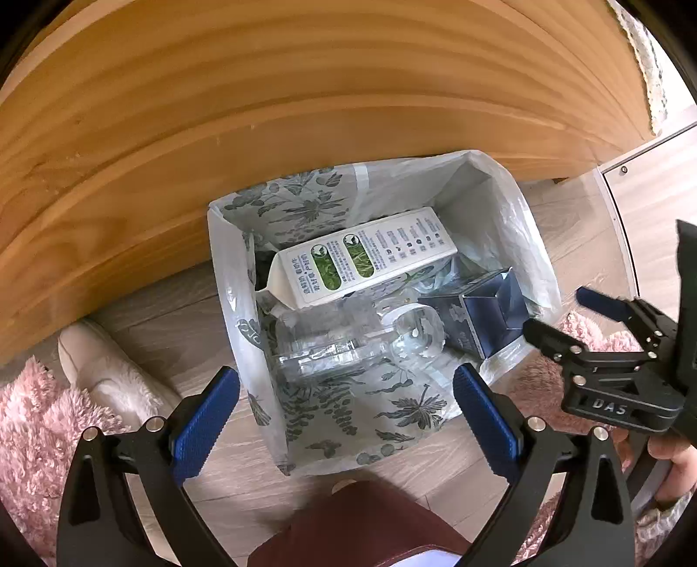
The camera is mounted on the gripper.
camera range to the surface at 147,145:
8 cm
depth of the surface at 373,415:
21 cm
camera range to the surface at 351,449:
17 cm
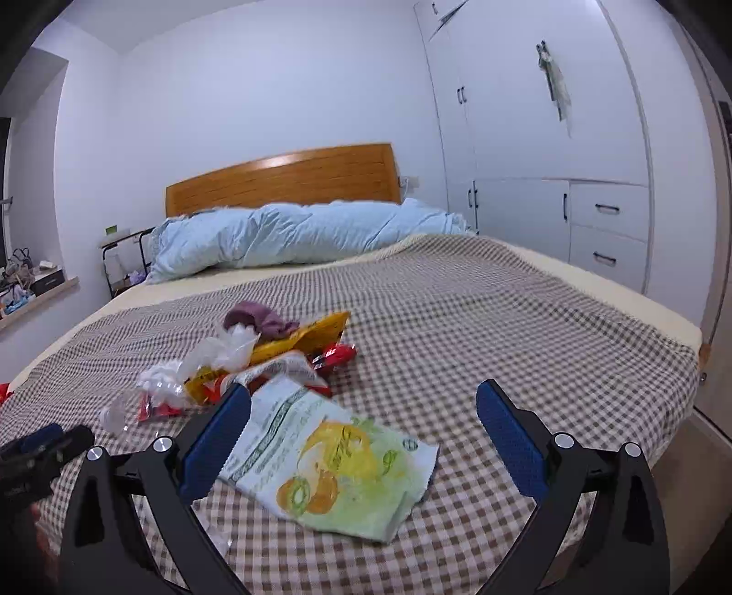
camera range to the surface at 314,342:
34 cm
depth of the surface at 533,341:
34 cm
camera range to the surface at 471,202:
179 cm
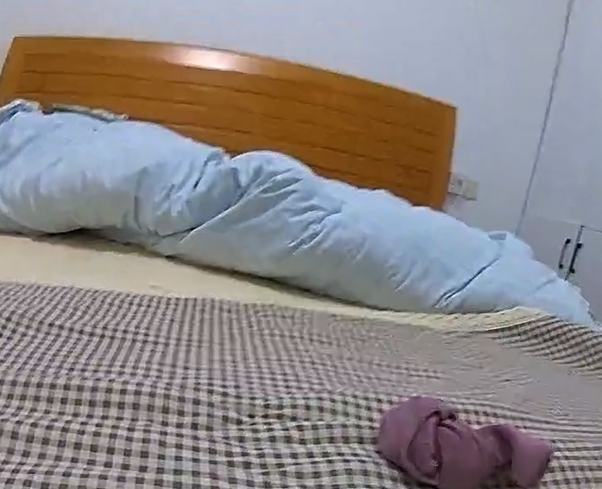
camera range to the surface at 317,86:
194 cm
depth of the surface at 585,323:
89 cm
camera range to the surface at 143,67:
182 cm
